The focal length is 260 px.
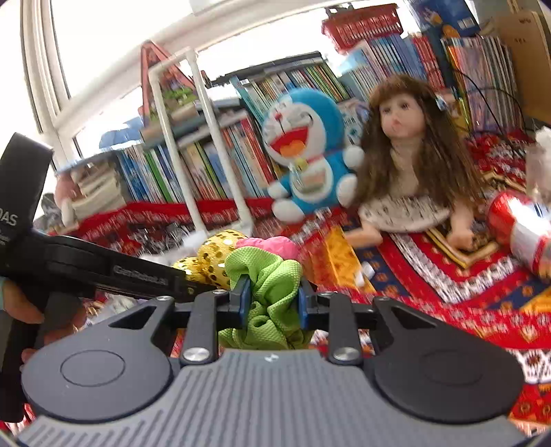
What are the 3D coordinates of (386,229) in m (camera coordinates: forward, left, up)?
(0.318, -0.151, -0.013)

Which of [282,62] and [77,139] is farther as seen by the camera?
[77,139]

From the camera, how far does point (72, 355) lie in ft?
0.142

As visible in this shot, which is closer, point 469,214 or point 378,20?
point 469,214

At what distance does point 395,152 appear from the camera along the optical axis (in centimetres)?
32.5

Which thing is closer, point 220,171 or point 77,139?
point 220,171

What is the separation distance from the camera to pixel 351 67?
1.679 feet

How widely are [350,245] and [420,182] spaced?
0.129 metres

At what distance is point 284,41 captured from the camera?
0.616 m

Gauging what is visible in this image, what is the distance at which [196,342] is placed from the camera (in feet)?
0.201

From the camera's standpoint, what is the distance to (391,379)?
0.144 ft

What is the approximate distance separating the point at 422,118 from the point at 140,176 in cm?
59.5

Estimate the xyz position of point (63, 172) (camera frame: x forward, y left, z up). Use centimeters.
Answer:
(54.2, 59.7, 13.5)

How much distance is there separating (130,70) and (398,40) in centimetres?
78.6

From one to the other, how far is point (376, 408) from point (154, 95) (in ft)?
2.179

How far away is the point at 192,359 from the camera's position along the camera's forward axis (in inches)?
2.14

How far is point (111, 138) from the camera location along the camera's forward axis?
0.695 m

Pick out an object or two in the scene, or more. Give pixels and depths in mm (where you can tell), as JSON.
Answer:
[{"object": "pink scrunchie", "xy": [272, 246]}, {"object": "crumpled green scrunchie", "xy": [267, 285], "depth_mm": 121}, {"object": "red patterned cloth", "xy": [430, 275], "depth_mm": 238}]
